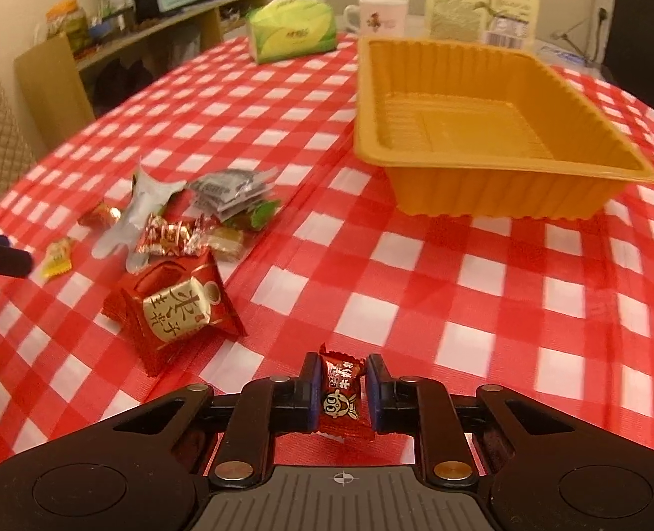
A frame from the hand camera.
Can you measure point (308, 42) to point (583, 285)?
[A] 18.3 centimetres
[B] 52.6 centimetres
[C] 10.8 centimetres
[D] 31.0 centimetres
Answer: B
the depth at point (408, 273)?
[A] 47.2 centimetres
[B] 22.5 centimetres
Answer: B
What is the distance between the camera and point (308, 42)?
[A] 79.7 centimetres
[B] 52.1 centimetres
[C] 34.1 centimetres
Answer: B
closer one? point (524, 385) / point (139, 247)
[A] point (524, 385)
[B] point (139, 247)
Answer: A
